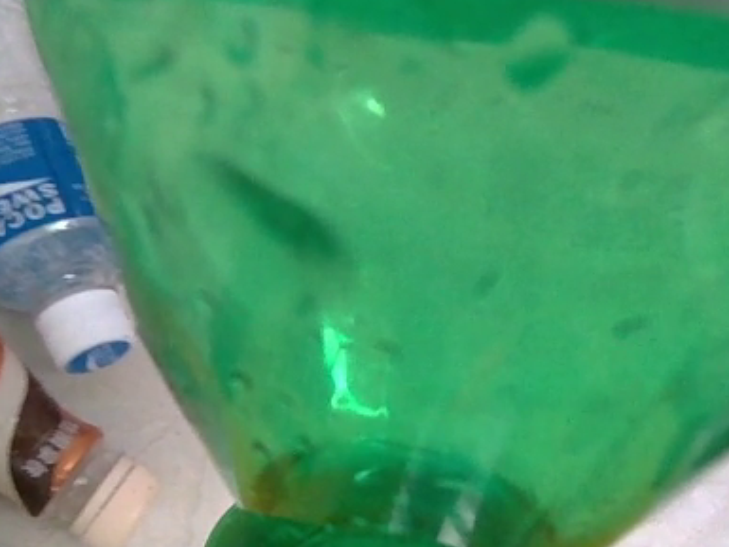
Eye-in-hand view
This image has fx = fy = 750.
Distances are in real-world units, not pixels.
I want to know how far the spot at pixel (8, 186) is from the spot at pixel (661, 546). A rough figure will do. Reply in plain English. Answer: I get 308 millimetres.
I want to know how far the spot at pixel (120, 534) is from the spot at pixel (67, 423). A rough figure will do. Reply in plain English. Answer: I get 43 millimetres.
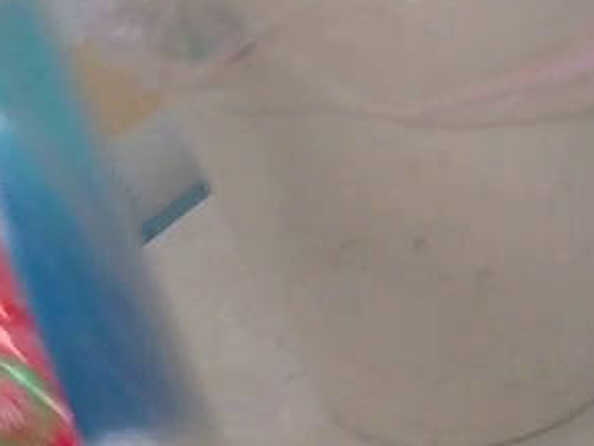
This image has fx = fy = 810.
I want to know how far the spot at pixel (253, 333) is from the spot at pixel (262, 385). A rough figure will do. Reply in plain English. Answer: I get 58 millimetres.
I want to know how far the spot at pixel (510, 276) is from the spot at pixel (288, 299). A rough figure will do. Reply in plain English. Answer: I get 113 millimetres.
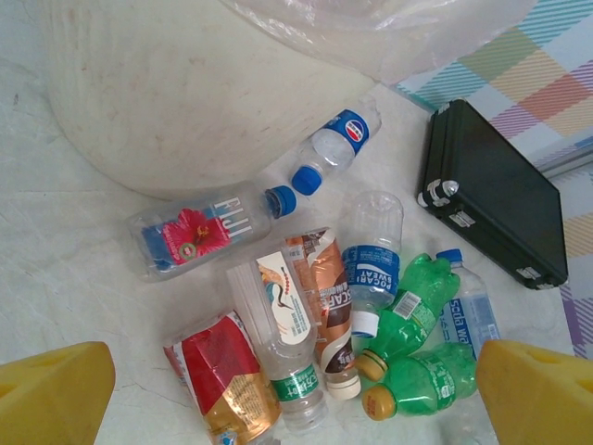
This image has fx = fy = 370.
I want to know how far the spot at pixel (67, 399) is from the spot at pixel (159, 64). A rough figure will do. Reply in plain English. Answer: I get 156 millimetres.
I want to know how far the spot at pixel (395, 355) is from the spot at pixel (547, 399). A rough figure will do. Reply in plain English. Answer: I get 337 millimetres.
